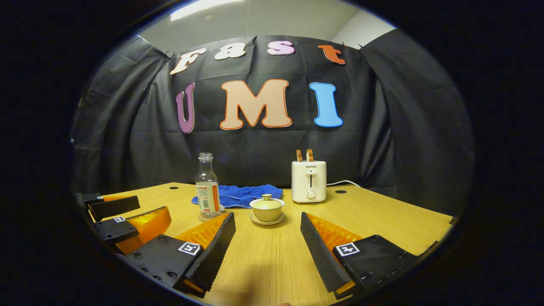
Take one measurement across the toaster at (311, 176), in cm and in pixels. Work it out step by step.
Real size ~ 12.5 cm
Edges: (291, 176), (326, 176)
Apparent size = 326 - 291 = 35 px
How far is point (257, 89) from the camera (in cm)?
65.1
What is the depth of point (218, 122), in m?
0.667
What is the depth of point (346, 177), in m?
0.673
